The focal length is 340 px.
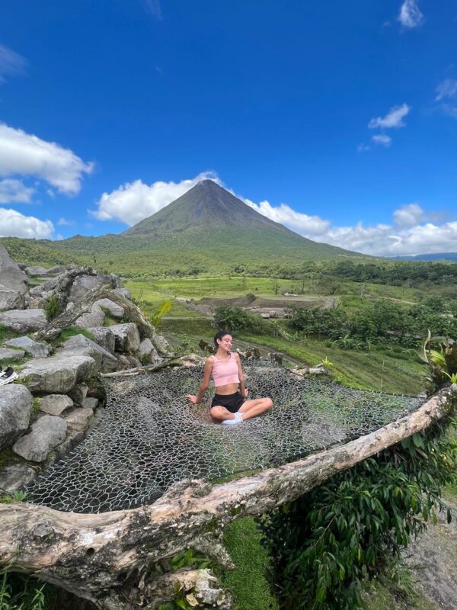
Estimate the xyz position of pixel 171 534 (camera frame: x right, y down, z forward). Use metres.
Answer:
(-0.41, 1.67, 2.44)

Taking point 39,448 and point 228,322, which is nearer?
point 39,448

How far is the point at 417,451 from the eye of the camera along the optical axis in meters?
3.96

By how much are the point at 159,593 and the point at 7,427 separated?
1992 millimetres

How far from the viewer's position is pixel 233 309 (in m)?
31.7

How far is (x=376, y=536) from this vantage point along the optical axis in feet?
11.2

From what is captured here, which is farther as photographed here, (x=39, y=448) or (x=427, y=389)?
(x=427, y=389)

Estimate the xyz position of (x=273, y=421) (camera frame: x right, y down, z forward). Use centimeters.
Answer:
(57, 148, 428)

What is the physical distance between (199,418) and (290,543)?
71.7 inches

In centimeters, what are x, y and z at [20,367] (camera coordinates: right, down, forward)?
(-262, 79, 423)

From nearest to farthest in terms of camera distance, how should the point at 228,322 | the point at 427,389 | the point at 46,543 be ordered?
the point at 46,543, the point at 427,389, the point at 228,322

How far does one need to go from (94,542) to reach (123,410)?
2.45 metres

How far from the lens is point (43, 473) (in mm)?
3246

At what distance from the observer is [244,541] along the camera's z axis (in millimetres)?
5516

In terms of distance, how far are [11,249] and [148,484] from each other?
5095cm

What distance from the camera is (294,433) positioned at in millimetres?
3867

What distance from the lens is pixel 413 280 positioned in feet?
246

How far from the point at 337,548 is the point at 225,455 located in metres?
1.36

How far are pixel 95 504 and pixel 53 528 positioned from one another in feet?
2.24

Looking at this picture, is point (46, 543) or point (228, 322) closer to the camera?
point (46, 543)

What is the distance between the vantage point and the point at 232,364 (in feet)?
16.2

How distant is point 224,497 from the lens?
8.96 ft

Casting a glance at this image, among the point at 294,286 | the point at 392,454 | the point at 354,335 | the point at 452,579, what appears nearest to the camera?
the point at 392,454
